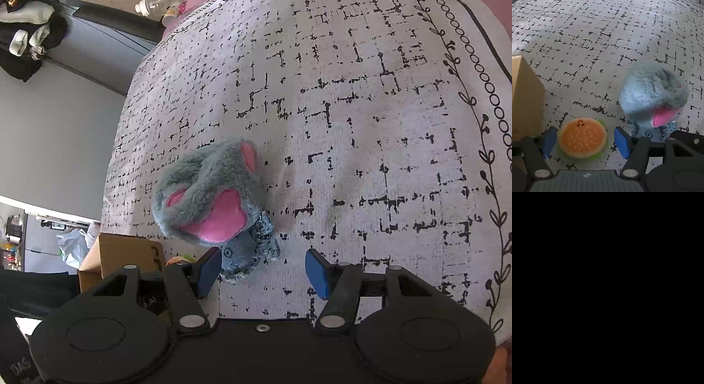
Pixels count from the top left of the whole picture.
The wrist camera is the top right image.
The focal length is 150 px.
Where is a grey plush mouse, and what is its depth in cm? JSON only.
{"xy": [652, 94], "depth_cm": 13.3}
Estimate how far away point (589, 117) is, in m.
0.20
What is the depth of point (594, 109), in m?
0.21
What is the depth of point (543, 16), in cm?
33.8
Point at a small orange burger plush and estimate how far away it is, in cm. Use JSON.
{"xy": [582, 137], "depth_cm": 16.4}
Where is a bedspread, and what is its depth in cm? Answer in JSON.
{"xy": [598, 29], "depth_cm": 29.2}
